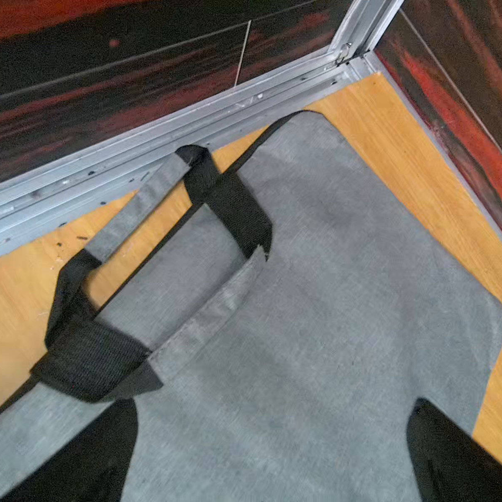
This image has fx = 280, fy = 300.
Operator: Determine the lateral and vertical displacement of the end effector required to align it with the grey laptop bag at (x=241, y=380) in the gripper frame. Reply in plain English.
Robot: You'd move 1.3 cm left and 7.2 cm down.
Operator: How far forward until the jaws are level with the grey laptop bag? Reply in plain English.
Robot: 7.1 cm.
